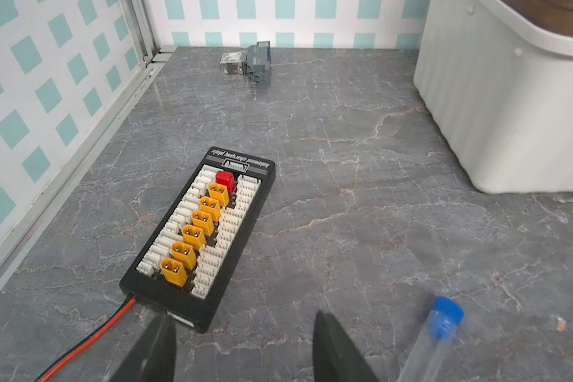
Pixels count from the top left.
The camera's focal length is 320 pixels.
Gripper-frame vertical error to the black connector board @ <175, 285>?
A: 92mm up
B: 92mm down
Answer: B: 92mm down
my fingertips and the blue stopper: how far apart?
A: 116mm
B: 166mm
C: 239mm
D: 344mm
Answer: B: 166mm
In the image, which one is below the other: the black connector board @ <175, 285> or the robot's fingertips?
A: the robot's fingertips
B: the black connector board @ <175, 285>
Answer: A: the robot's fingertips
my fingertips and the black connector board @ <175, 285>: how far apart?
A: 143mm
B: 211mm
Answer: A: 143mm
